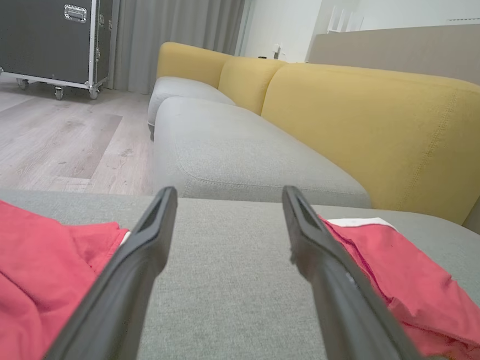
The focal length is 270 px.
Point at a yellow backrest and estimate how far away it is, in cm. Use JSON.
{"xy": [412, 130], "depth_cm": 70.3}
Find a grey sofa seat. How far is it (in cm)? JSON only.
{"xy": [228, 157], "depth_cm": 67.4}
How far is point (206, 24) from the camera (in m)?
3.287
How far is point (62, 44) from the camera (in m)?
2.083
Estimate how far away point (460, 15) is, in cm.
114.1
